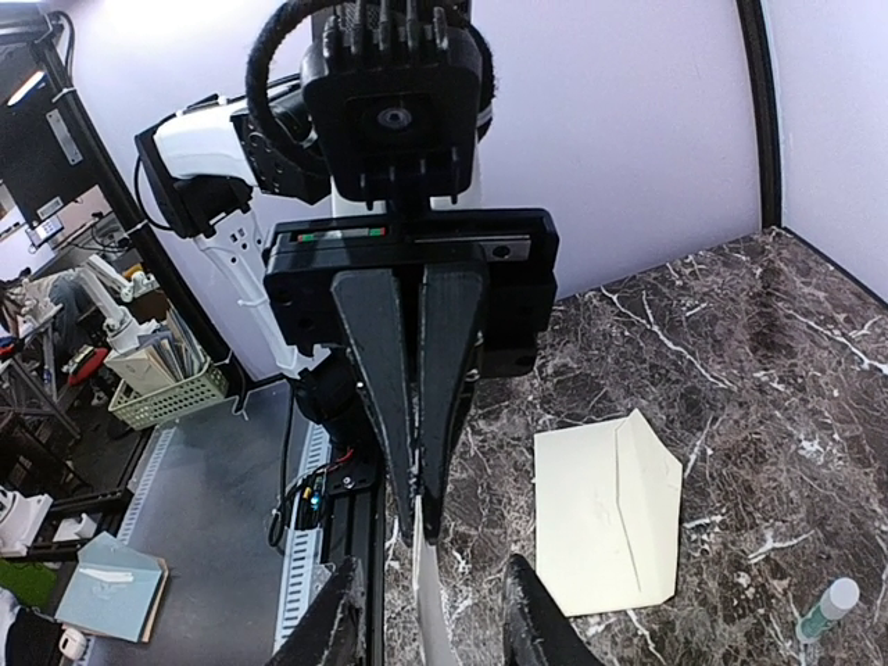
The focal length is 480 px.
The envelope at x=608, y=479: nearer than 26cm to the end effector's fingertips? Nope
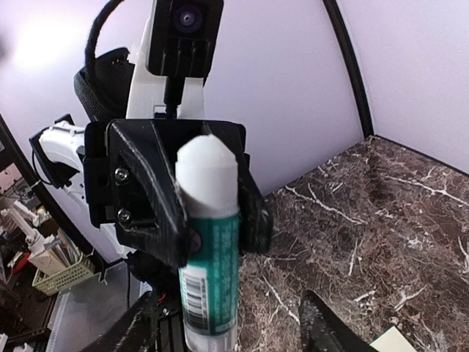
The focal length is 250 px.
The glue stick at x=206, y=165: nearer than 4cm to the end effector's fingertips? Nope
